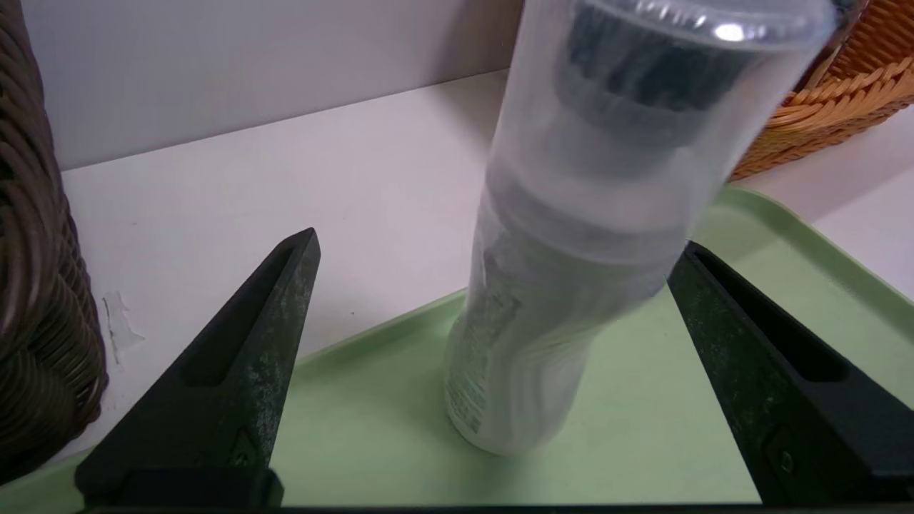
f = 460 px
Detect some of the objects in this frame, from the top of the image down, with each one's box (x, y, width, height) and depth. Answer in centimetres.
1. dark brown wicker basket: [0, 0, 107, 483]; 13.0 cm
2. orange wicker basket: [730, 0, 184, 180]; 19.1 cm
3. clear plastic bottle: [445, 0, 389, 455]; 6.4 cm
4. green tray: [0, 188, 914, 326]; 17.1 cm

